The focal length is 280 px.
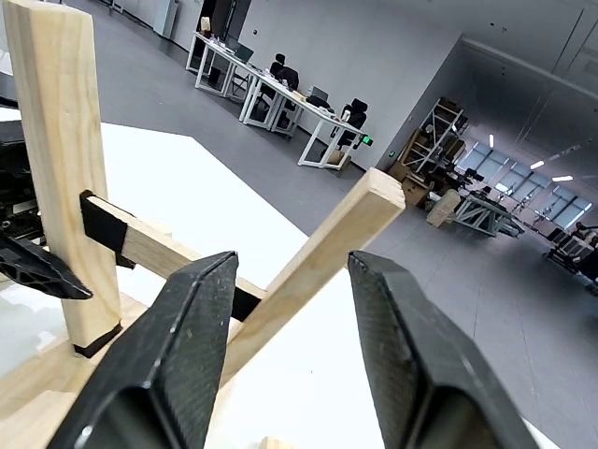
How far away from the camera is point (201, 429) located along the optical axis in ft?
0.26

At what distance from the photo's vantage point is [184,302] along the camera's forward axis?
0.214ft

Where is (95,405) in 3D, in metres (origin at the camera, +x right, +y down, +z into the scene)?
(-0.042, 0.034, 0.060)

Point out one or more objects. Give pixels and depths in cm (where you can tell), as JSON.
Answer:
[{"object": "crossbar", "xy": [158, 248], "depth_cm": 15.2}, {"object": "upright leg", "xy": [65, 168]}]

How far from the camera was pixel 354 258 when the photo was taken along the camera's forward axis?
90 millimetres

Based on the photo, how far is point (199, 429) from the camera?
0.08m

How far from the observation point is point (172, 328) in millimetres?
62

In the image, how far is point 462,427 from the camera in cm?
6.3

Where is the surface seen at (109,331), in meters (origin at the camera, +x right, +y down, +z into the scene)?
(-0.161, 0.077, 0.248)

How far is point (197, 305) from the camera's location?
68 mm

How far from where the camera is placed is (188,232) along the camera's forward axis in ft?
1.48
